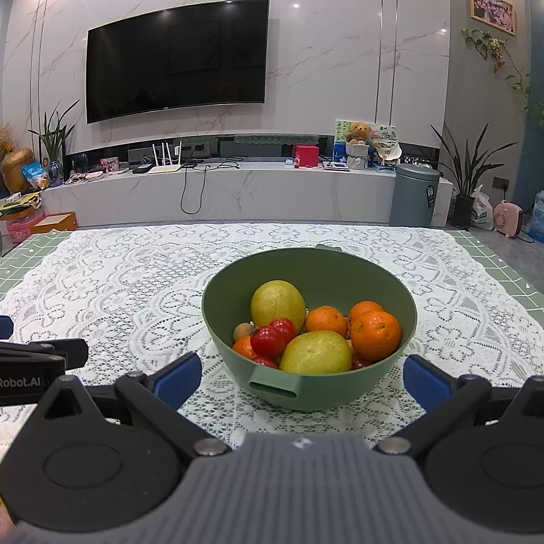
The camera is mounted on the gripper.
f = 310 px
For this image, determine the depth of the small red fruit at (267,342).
roughly 25.6 centimetres
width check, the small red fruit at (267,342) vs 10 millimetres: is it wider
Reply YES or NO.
YES
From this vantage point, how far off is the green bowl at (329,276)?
roughly 36.3 centimetres
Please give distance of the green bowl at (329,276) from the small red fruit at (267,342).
roughly 13.5 centimetres
